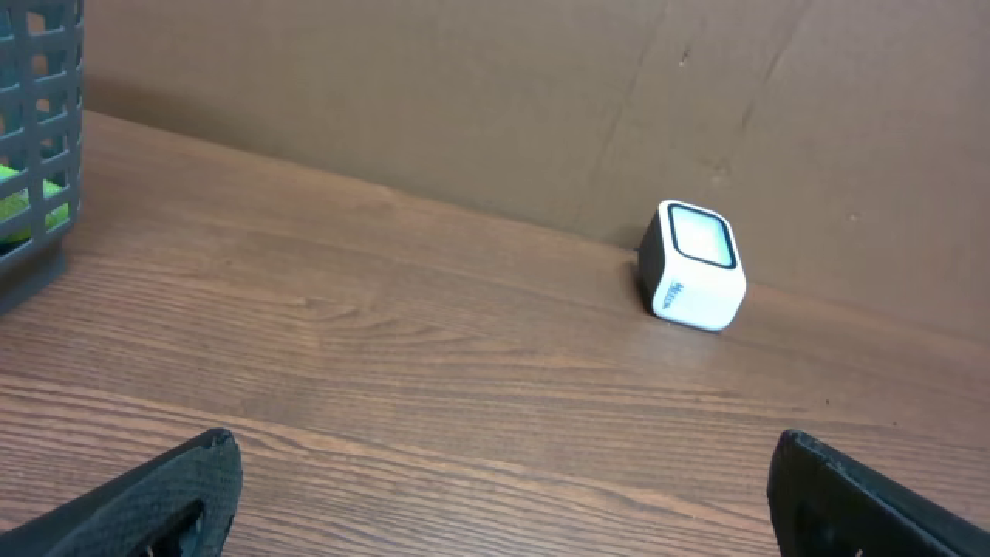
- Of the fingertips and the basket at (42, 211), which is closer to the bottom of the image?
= the fingertips
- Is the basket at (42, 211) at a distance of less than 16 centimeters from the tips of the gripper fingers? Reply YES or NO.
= NO
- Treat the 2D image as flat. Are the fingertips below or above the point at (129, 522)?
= above
